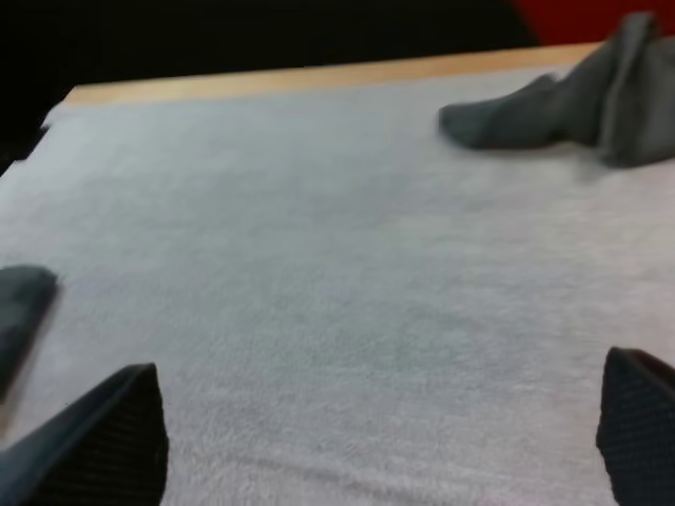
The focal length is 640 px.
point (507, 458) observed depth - 42.6 cm
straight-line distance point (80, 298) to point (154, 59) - 43.5 cm
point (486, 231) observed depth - 54.1 cm
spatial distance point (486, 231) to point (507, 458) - 19.4 cm
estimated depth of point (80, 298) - 65.2 cm
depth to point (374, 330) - 51.8 cm
